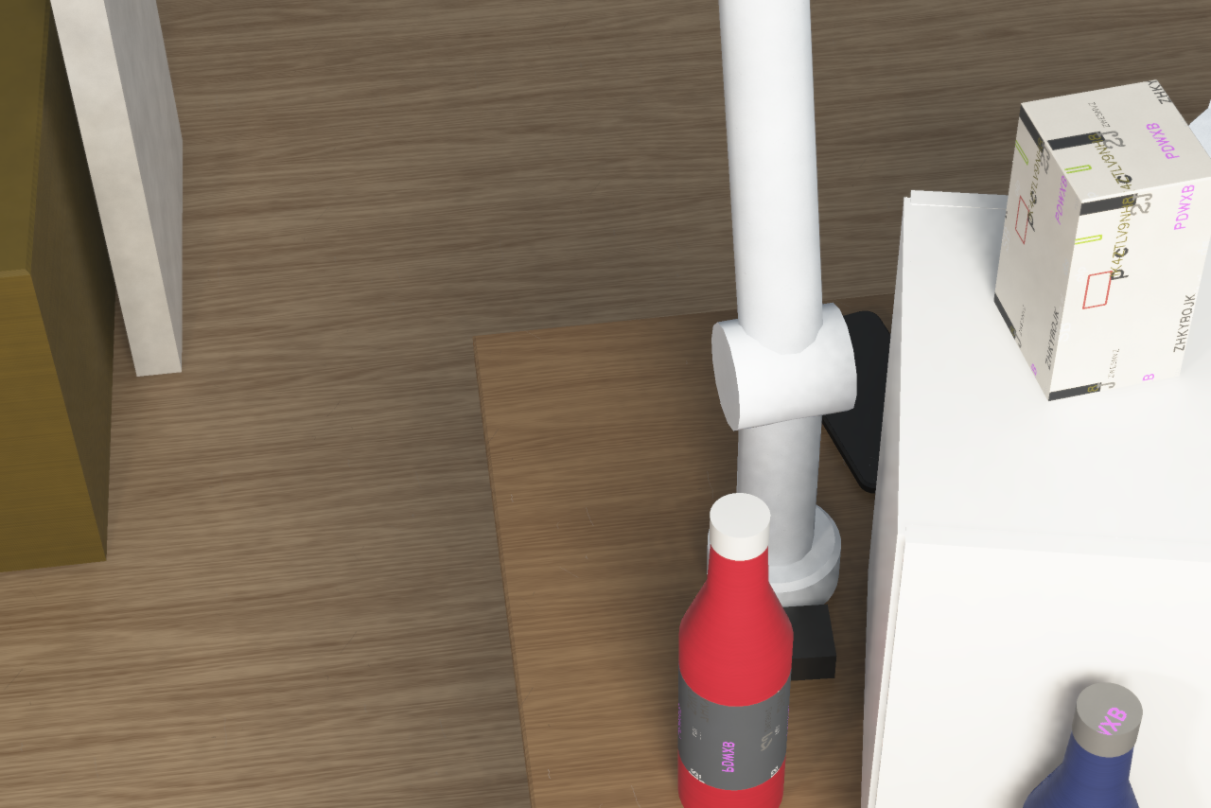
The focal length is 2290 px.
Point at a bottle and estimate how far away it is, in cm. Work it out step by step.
Location: (734, 669)
Edges: (678, 650), (792, 650)
Apparent span = 792 - 678 = 114 px
Actual span ~ 5.9 cm
Distance = focal length * actual span / apparent span = 2290 * 5.9 / 114 = 118.5 cm
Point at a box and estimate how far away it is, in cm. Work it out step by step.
Location: (1103, 238)
Edges: (1084, 394), (1127, 85)
Apparent span = sqrt((1127 - 1084)**2 + (394 - 85)**2) = 312 px
Actual span ~ 14.6 cm
Distance = focal length * actual span / apparent span = 2290 * 14.6 / 312 = 107.2 cm
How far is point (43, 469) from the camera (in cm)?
220.3
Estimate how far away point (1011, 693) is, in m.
1.098
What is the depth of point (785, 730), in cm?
124.3
